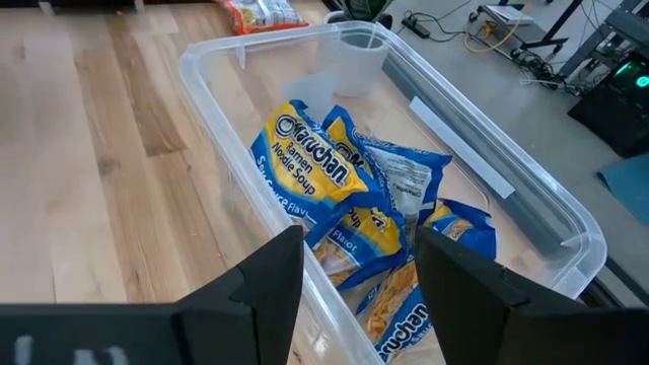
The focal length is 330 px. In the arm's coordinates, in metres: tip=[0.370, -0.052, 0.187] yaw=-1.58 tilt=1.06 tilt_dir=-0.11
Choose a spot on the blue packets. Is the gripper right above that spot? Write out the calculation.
Blue packets: at (319, 167)
Where the gripper would land: (333, 294)
Offset right in the picture ≈ -0.002 m
Offset up in the picture ≈ 0.114 m
Picture right, in the arm's axes = (cos(yaw), sin(yaw)) = (cos(-1.58), sin(-1.58)) = (-0.009, -1.000)
Picture up, in the arm's axes = (-sin(yaw), cos(yaw)) = (1.000, -0.009)
Move = offset right × picture right + offset up × picture up = -0.002 × (-0.009, -1.000) + 0.114 × (1.000, -0.009) = (0.114, 0.001) m
New position = tip + move = (0.370, -0.052) + (0.114, 0.001) = (0.484, -0.051) m
Length of the move = √(0.114² + 0.001²) = 0.114 m
Lined up (within 0.02 m)? 0.114 ≥ 0.02, so no
